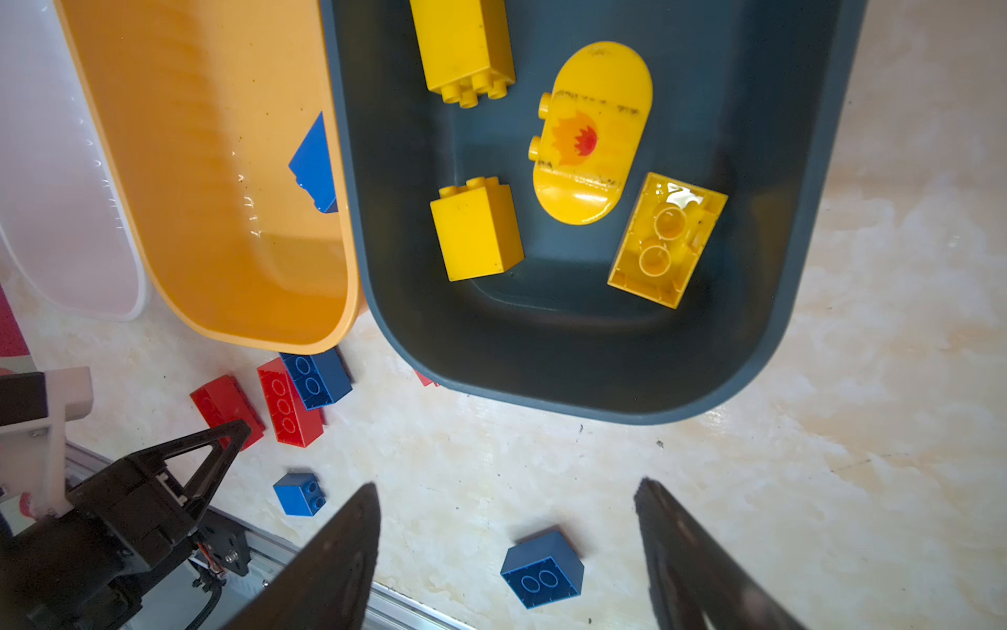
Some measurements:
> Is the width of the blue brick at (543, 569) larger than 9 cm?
nope
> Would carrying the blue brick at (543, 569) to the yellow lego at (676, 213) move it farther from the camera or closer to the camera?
closer
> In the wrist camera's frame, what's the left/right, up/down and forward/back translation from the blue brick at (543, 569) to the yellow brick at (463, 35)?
4.2 cm left, 27.1 cm up and 9.0 cm back
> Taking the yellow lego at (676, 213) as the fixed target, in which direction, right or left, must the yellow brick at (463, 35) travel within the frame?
right
